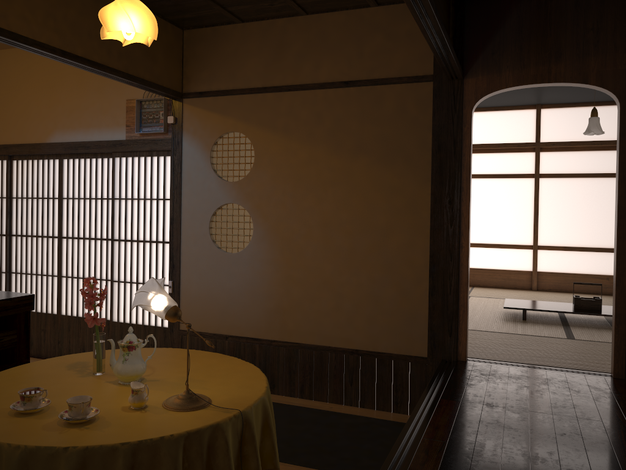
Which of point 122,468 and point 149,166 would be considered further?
point 149,166

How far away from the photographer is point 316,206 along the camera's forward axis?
14.0 ft

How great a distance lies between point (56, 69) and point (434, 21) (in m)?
4.00

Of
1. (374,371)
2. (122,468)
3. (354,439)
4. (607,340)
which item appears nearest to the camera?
(122,468)

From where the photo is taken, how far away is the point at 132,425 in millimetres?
1972

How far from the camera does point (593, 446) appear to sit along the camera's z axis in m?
2.47

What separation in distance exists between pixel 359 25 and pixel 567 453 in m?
3.14

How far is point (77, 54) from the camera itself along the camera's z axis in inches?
141

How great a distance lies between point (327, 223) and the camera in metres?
4.23

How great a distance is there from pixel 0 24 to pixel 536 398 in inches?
146

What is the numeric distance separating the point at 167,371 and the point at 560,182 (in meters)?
10.6

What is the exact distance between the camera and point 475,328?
195 inches

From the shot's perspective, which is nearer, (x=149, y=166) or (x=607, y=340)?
(x=607, y=340)

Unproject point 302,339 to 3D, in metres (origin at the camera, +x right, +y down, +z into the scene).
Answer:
(-0.08, 0.96, 4.30)

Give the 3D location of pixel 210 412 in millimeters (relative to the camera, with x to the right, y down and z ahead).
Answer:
(-399, 752, 2110)

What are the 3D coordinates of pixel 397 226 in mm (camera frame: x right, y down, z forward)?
(624, 51, 4026)

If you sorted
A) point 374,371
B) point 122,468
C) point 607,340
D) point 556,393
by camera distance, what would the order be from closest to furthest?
1. point 122,468
2. point 556,393
3. point 374,371
4. point 607,340

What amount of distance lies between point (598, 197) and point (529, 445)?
33.0 ft

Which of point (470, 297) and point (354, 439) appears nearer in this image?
point (354, 439)

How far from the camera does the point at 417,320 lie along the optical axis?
398 cm

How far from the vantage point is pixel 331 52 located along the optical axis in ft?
13.8

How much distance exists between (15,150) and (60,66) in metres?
0.97

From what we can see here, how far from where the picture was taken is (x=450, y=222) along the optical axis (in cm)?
388
